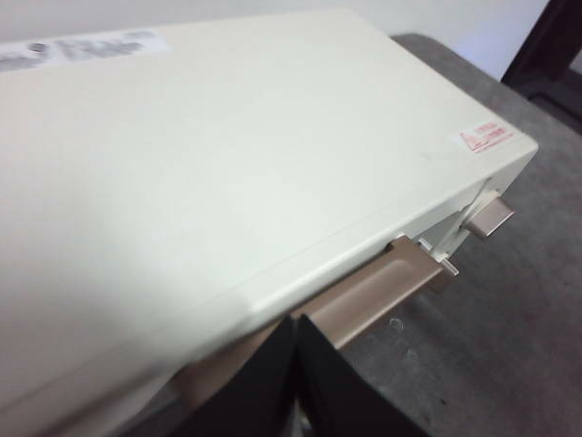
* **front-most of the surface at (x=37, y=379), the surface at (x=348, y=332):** the surface at (x=37, y=379)
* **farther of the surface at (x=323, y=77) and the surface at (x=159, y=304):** the surface at (x=323, y=77)
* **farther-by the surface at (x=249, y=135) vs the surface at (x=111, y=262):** 7.0 cm
